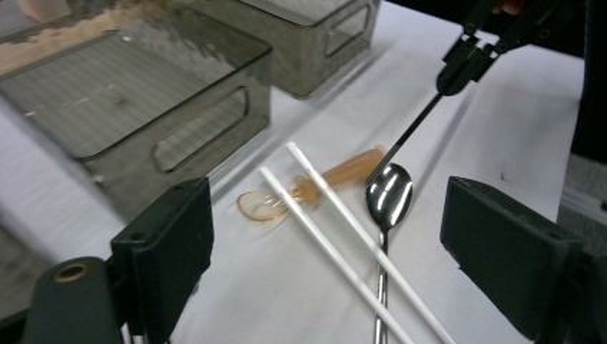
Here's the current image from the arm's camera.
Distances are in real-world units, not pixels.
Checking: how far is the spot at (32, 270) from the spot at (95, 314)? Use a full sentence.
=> The spot at (95, 314) lies at a distance from the spot at (32, 270) of about 6 inches.
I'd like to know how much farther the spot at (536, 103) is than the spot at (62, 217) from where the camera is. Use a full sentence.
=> Depth-wise, the spot at (536, 103) exceeds the spot at (62, 217) by 5 inches.
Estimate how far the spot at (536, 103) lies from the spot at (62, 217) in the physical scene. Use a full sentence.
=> distance from the spot at (62, 217) to the spot at (536, 103) is roughly 18 inches
